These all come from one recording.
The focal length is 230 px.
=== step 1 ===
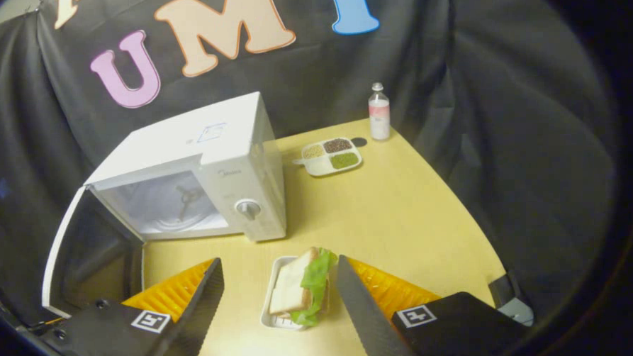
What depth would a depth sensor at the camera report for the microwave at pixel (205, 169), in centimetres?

31.9 centimetres

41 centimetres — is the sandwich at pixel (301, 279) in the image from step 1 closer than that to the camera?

yep

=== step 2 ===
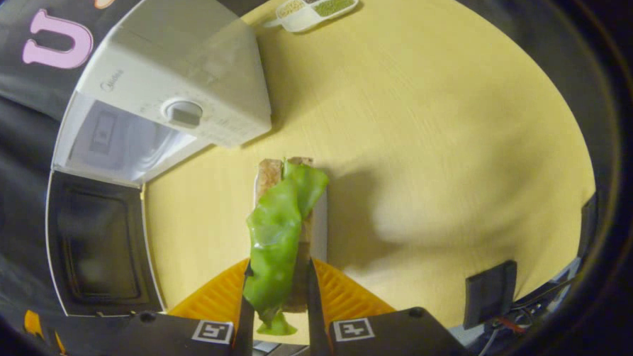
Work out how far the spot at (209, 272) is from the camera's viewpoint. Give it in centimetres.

31.5 centimetres

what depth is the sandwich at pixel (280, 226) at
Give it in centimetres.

11.6 centimetres

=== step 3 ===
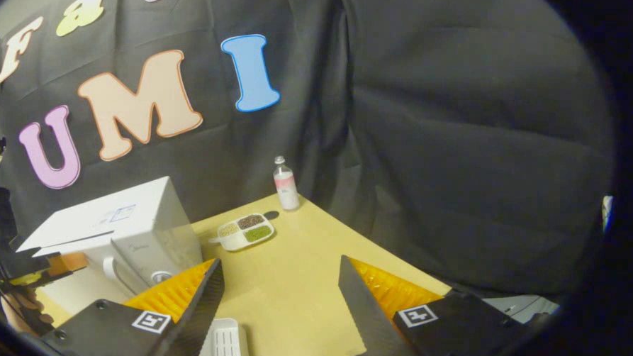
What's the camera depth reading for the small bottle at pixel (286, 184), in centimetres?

67.3 centimetres

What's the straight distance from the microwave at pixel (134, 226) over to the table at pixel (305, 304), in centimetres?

33.6 centimetres

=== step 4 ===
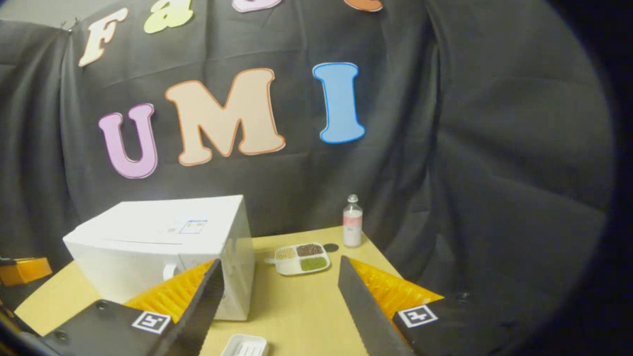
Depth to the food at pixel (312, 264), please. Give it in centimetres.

61.4 centimetres

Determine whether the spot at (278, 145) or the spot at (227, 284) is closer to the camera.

the spot at (227, 284)

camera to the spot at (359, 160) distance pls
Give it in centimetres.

79.5 centimetres

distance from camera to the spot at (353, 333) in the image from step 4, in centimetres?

36.0 centimetres

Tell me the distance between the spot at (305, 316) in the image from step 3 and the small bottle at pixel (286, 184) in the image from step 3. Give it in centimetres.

43.2 centimetres

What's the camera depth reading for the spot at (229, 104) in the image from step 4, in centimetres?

66.1 centimetres

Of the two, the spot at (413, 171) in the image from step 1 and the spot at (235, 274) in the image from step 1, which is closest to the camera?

the spot at (235, 274) in the image from step 1

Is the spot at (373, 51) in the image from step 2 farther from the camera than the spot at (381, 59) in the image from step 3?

nope

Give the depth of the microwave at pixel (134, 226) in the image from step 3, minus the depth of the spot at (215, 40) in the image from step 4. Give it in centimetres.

-33.5 centimetres

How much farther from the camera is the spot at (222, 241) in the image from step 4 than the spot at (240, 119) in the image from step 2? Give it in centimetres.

11.2 centimetres

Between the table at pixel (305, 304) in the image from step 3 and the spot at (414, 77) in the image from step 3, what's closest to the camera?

the table at pixel (305, 304) in the image from step 3

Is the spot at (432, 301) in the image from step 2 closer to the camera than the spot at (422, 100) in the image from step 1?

yep

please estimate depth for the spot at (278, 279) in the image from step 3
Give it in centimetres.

44.1 centimetres

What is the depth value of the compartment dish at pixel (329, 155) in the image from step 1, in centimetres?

65.8 centimetres

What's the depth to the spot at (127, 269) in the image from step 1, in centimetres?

37.6 centimetres

